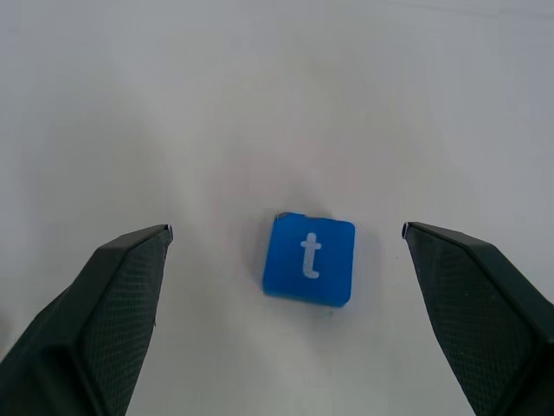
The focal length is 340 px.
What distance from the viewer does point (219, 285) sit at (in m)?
0.133

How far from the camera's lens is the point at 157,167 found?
165mm

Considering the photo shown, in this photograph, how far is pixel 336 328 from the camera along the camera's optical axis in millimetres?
125

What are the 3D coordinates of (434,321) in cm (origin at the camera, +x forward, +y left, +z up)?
(8.5, -4.1, -2.9)

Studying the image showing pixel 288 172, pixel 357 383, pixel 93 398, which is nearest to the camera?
pixel 93 398

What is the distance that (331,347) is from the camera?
0.122 m

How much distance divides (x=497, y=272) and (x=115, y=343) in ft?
0.251

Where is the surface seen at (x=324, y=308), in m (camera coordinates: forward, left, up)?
(0.129, -0.020, -0.038)

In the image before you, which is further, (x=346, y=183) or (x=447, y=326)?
(x=346, y=183)

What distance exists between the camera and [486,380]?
0.214 ft

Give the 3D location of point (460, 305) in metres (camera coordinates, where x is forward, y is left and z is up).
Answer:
(0.073, -0.041, -0.021)

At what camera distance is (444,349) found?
80mm

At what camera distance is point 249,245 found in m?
0.142

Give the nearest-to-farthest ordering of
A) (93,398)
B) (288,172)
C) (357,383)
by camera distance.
(93,398)
(357,383)
(288,172)

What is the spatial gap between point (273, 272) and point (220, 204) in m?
0.043

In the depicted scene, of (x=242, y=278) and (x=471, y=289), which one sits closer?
(x=471, y=289)

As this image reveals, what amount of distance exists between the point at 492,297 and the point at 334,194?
9.1 centimetres

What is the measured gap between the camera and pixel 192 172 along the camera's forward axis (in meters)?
0.162

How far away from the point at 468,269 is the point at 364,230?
7.0 cm

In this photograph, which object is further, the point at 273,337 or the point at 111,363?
the point at 273,337

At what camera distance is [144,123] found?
0.179m

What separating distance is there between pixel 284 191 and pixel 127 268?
9.3 cm
